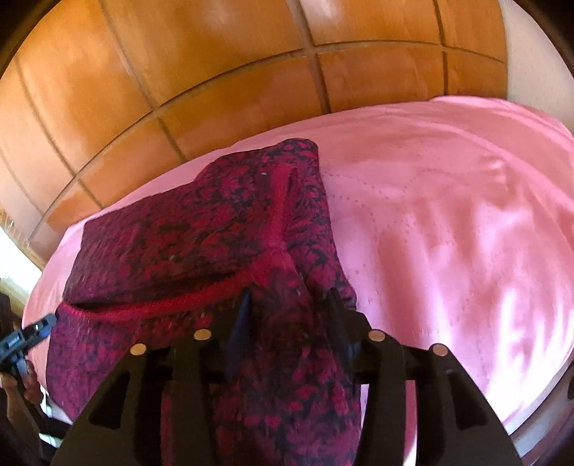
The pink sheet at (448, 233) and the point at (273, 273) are 6.5 inches apart.
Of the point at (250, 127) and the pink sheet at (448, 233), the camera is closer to the pink sheet at (448, 233).
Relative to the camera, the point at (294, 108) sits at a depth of 17.3 inches.
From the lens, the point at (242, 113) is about 17.1 inches away.
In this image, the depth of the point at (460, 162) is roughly 7.8 inches.
